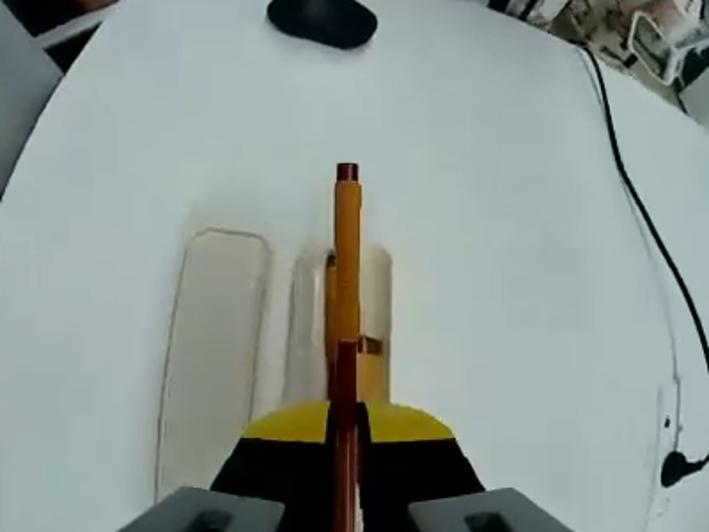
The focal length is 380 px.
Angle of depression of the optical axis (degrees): 69°
